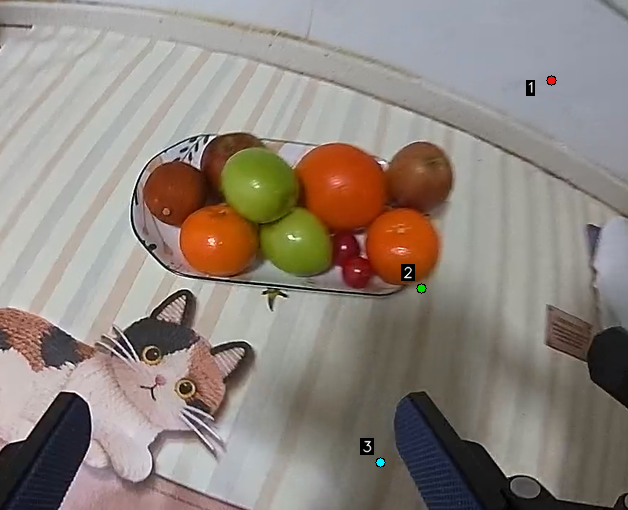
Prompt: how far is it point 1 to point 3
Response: 0.455 m

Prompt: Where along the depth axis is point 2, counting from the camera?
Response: 0.411 m

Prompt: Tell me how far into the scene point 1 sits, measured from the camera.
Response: 0.443 m

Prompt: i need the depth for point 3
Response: 0.324 m

